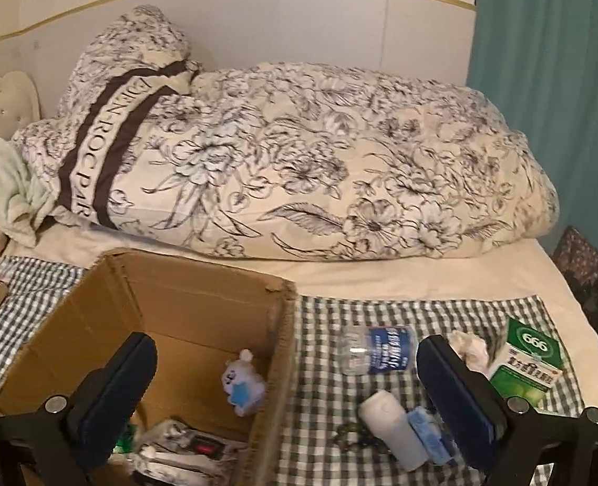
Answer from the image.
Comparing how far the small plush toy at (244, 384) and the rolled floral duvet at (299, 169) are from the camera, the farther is the rolled floral duvet.
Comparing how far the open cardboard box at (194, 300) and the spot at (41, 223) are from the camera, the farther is the spot at (41, 223).
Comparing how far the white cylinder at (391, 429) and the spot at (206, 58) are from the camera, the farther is the spot at (206, 58).
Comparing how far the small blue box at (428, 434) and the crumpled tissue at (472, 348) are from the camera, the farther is the crumpled tissue.
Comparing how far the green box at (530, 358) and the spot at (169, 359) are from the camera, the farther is the spot at (169, 359).
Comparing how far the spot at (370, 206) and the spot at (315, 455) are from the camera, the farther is the spot at (370, 206).
